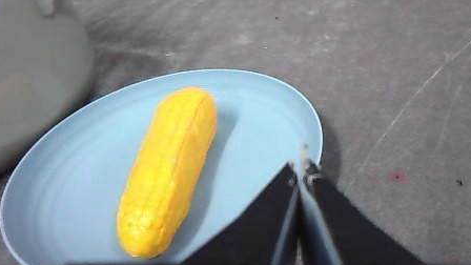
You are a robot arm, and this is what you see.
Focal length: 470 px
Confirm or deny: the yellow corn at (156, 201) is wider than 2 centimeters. yes
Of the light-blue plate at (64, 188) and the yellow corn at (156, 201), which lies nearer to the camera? the yellow corn
